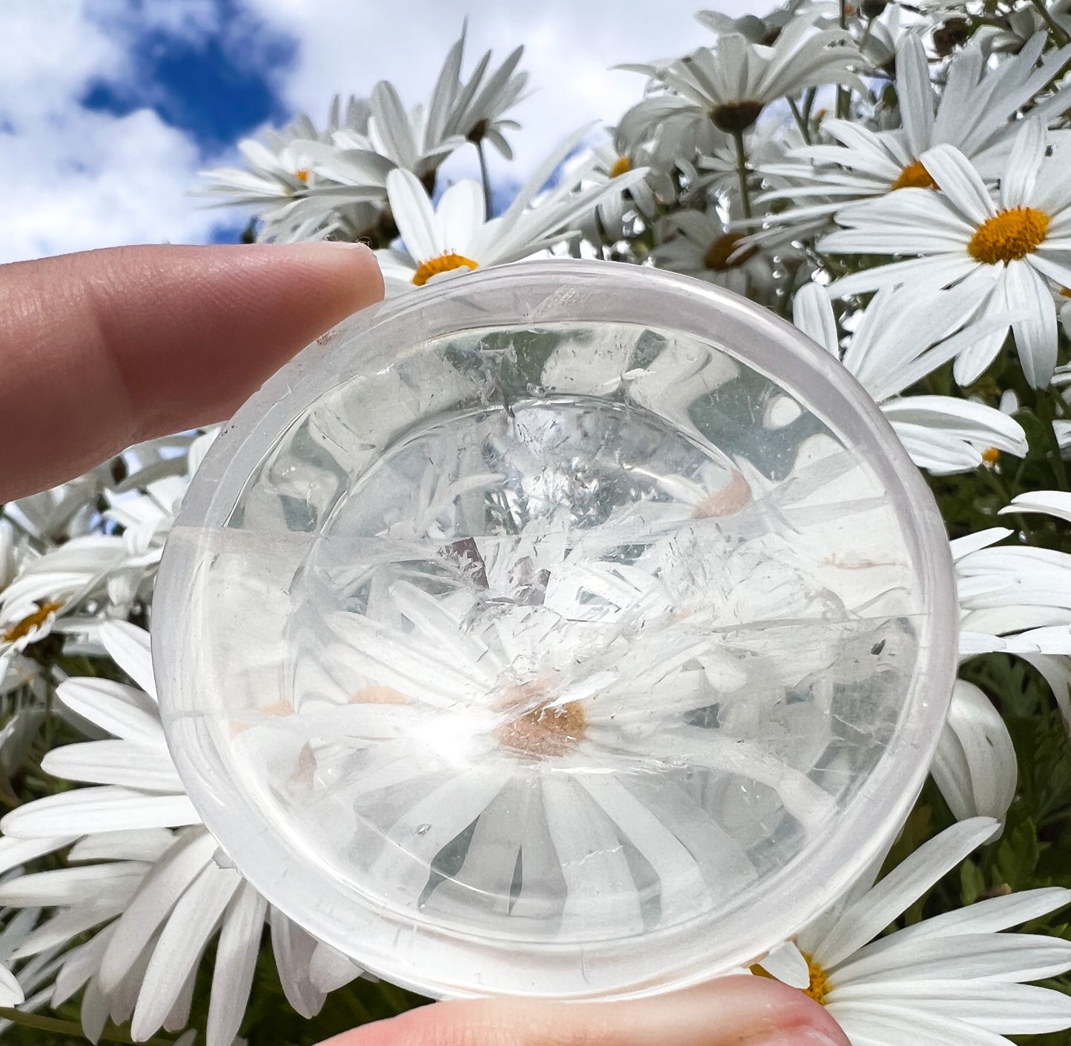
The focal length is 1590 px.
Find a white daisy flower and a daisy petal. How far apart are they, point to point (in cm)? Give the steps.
White daisy flower: at (479, 235), depth: about 28.2 cm
Daisy petal: at (902, 887), depth: about 19.0 cm
Difference across the image: about 10.9 cm
Depth difference = 28.2 - 19.0 = 9.2 cm
Straight-line distance = sqrt(difference across the image^2 + depth difference^2) = sqrt(10.9^2 + 9.2^2) = 14.3 cm
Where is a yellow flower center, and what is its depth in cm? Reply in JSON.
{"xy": [541, 725], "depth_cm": 19.2}
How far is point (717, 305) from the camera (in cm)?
18.6
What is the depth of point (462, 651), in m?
0.199
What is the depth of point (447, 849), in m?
0.184
